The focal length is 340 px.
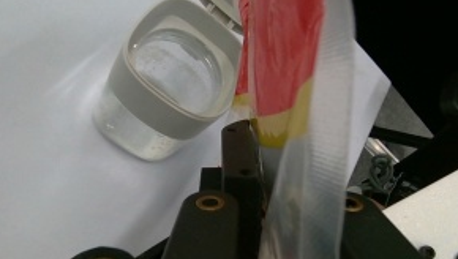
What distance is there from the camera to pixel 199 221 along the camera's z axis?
0.069 meters

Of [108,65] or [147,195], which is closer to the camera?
[147,195]

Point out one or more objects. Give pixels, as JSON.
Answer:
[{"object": "bag", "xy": [299, 75]}]

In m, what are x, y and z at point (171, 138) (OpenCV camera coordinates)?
(-0.038, 0.006, 0.223)

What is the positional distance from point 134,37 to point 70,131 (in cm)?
10.4

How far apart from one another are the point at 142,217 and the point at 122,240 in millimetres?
23

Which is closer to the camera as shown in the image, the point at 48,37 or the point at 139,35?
the point at 139,35

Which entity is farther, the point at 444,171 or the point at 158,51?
the point at 444,171

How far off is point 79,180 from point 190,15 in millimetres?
143

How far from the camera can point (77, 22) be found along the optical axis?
0.957 feet

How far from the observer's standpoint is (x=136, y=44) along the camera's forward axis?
208 mm

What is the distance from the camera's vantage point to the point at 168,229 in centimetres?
27.1

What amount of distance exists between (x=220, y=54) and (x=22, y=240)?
0.600ft

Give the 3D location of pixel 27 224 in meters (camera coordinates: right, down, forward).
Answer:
(-0.136, 0.064, 0.225)

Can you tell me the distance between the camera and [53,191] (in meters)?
0.239

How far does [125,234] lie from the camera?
0.254 m

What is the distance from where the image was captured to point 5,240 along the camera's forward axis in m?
0.216

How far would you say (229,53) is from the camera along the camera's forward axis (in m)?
0.240
